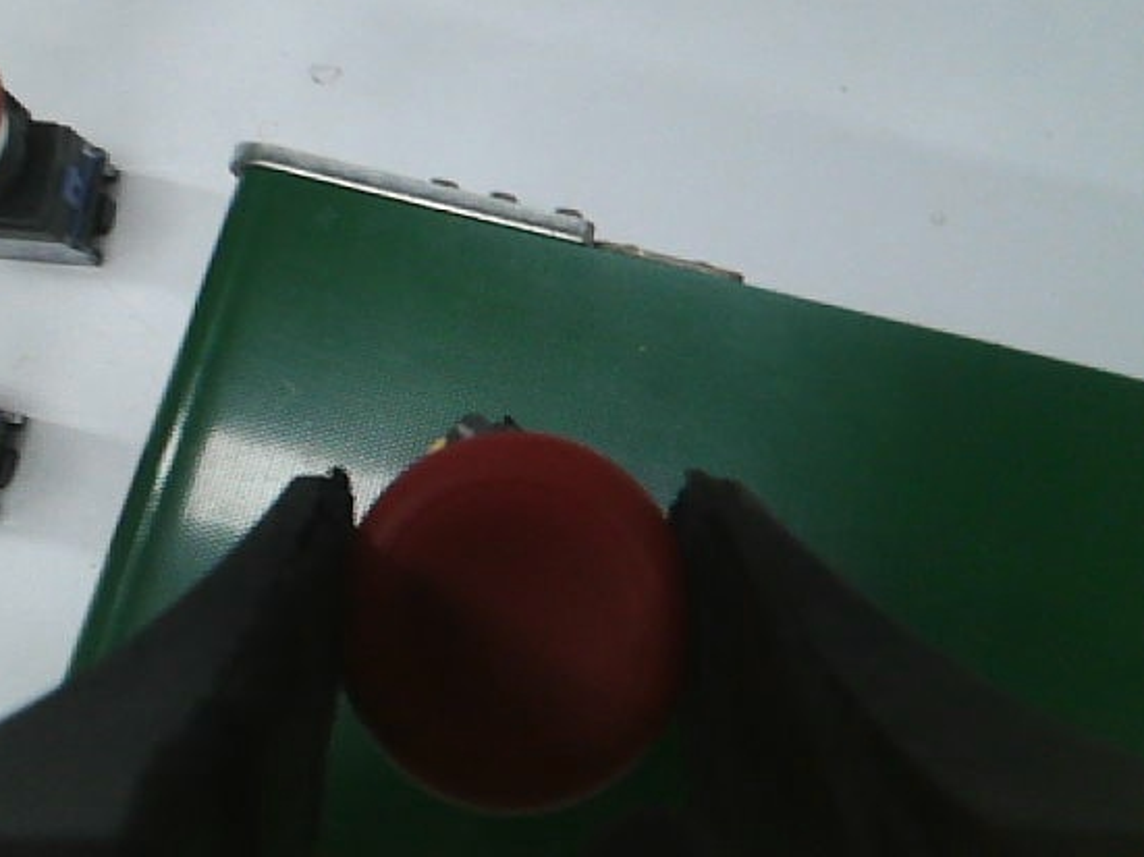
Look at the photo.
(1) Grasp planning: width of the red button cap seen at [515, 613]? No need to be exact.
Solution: 4cm.
